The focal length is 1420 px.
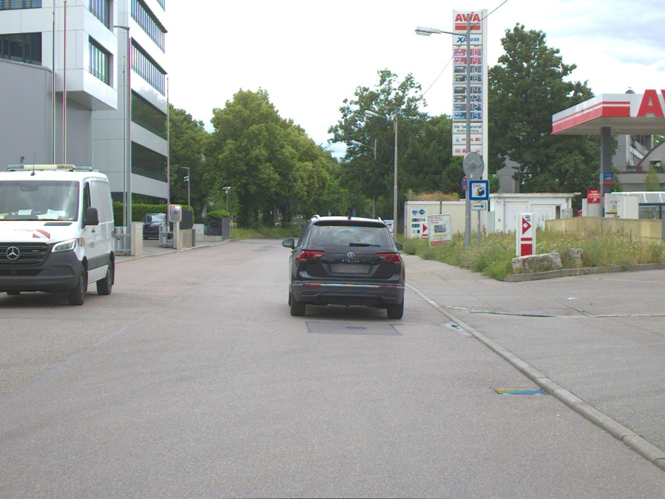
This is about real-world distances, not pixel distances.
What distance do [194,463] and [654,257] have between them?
29.8 m

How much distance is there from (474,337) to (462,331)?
714 millimetres

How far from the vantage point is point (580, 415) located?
1208cm

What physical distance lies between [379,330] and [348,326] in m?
0.50

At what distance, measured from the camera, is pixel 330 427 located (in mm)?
10820

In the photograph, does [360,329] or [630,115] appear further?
[630,115]

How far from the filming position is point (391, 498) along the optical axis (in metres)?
8.14

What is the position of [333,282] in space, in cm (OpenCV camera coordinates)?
(2, 50, 2161)

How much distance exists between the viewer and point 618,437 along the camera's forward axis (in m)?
10.7

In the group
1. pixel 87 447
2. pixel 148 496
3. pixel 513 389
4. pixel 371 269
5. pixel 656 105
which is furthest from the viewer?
pixel 656 105

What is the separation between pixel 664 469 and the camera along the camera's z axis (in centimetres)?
940

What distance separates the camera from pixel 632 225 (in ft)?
148

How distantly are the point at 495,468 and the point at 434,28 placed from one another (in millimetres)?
38393

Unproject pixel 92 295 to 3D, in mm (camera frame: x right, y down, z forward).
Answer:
(-4100, 784, 24365)

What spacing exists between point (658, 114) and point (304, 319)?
3061 centimetres

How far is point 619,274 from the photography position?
3442 cm

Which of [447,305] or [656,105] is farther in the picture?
[656,105]

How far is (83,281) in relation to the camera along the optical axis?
77.9 feet

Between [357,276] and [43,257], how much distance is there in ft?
18.2

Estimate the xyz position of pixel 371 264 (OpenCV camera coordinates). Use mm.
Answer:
(590, 228, 21610)

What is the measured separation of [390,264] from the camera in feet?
70.6

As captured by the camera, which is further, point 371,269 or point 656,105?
point 656,105

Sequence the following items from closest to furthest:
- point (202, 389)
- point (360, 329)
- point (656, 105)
point (202, 389)
point (360, 329)
point (656, 105)
